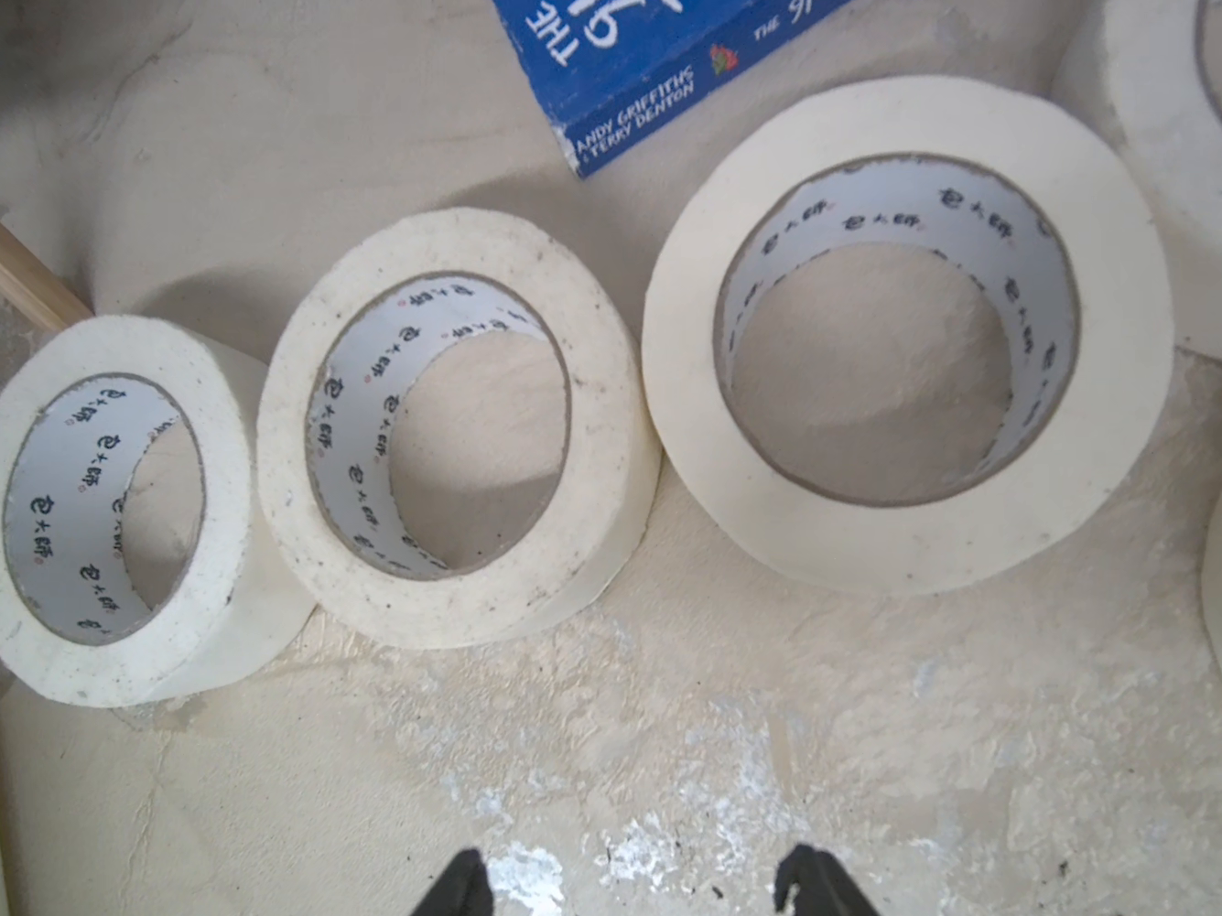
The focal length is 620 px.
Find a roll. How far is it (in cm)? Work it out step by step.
Position in the image: (954, 167)
Opposite edges: (868, 83), (944, 588)
Span in pixels = sqrt((944 - 868)^2 + (588 - 83)^2) = 511 px
Real span: about 11.5 cm
Depth = focal length * real span / span in pixels = 620 * 11.5 / 511 = 14.0 cm
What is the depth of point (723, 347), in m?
0.160
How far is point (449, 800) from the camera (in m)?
0.200
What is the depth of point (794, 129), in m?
0.154
